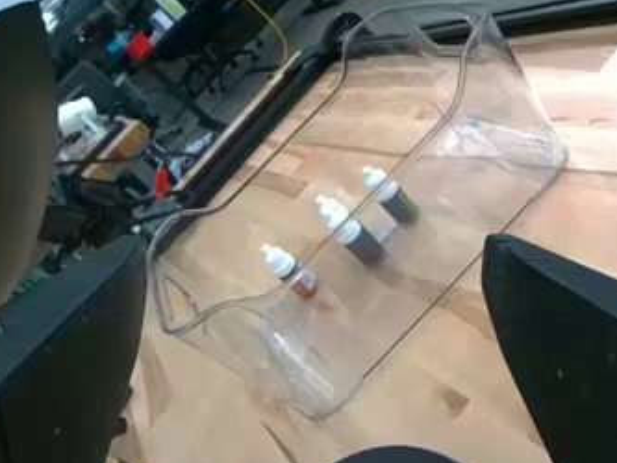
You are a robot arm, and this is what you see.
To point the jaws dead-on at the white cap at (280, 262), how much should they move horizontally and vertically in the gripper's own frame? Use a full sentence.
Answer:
To line the gripper up with the white cap at (280, 262) in its own frame, it should move 0.5 cm left and 16.7 cm down.
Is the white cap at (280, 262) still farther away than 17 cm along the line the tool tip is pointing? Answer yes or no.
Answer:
Yes
